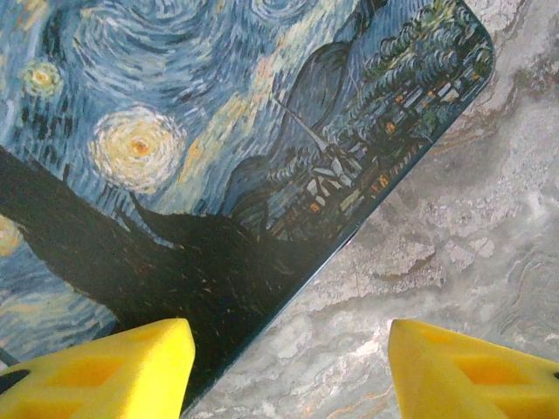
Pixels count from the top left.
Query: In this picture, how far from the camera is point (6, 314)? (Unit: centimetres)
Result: Roughly 8.5 cm.
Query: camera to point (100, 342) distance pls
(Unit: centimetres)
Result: Around 7.6 cm.
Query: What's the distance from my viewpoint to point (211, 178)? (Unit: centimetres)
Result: Close to 9.7 cm.
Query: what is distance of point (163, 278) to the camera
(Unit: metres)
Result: The camera is 0.093 m from point (163, 278).
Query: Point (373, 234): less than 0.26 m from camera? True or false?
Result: true
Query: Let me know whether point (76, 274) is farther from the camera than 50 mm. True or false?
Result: true
